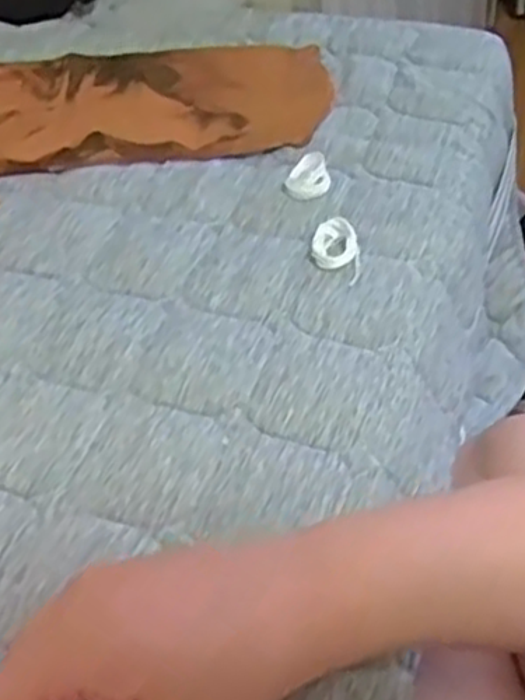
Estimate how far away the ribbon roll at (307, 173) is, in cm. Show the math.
Opposite edges: (307, 153), (307, 200)
True span ~ 2.9 cm
Apparent span = 200 - 153 = 47 px
Focal length ~ 910 px
Depth = focal length * true span / apparent span = 910 * 2.9 / 47 = 56.1 cm
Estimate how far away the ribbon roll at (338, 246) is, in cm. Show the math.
Opposite edges: (350, 223), (350, 284)
True span ~ 3.5 cm
Apparent span = 284 - 223 = 61 px
Depth = focal length * true span / apparent span = 910 * 3.5 / 61 = 52.2 cm
